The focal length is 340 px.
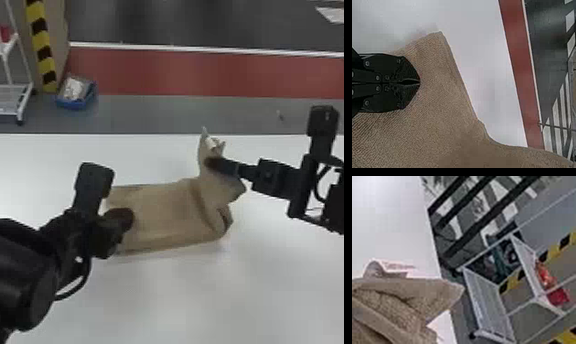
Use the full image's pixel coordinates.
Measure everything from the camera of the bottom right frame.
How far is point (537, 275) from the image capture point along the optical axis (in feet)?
6.813

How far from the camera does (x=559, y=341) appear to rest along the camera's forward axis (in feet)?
6.828

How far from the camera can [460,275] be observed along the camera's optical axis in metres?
2.377

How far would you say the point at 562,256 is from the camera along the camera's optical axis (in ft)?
7.619

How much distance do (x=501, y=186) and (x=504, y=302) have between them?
9.674 feet

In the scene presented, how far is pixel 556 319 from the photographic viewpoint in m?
2.090

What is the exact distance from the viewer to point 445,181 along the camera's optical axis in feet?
11.519

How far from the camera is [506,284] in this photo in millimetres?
2572

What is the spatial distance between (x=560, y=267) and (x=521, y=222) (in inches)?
23.08

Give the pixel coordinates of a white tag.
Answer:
[396,266]

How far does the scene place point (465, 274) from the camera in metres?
2.323

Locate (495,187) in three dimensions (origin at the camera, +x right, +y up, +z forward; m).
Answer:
(0.423, 0.966, 4.739)

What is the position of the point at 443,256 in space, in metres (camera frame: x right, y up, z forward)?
(-0.141, 0.017, 2.361)

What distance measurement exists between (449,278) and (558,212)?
92.4 cm

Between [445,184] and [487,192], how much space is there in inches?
38.14
